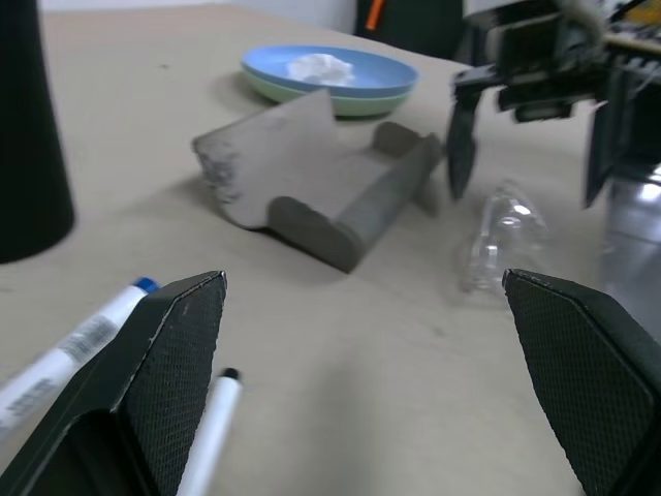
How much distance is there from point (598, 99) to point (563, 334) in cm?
21.0

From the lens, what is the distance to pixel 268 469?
0.13 metres

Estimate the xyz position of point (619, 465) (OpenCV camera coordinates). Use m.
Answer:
(0.044, 0.033, 0.061)

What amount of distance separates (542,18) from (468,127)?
7.0 centimetres

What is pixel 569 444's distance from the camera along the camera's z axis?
0.07m

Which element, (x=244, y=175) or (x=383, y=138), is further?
(x=383, y=138)

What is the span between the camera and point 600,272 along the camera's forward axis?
9.47 inches

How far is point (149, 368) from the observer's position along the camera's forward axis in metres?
0.06

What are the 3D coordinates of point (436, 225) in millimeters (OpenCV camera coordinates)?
(66, -15, 257)

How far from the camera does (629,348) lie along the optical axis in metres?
0.06

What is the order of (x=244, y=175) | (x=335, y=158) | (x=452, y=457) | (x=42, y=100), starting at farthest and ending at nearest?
(x=335, y=158) → (x=244, y=175) → (x=42, y=100) → (x=452, y=457)

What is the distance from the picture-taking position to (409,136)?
0.30 meters

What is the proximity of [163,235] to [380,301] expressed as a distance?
0.12m

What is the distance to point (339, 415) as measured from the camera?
0.15 metres

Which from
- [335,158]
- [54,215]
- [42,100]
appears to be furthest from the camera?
[335,158]

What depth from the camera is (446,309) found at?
200 mm

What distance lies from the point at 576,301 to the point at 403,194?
171mm

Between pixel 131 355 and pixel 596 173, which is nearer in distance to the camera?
pixel 131 355

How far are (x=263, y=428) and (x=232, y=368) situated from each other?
0.078 ft

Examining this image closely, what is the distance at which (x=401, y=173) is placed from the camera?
0.24 metres

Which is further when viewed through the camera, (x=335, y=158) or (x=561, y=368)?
(x=335, y=158)

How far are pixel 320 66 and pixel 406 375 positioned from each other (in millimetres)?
307

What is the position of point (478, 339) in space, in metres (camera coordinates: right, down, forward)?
(0.067, 0.041, 0.186)
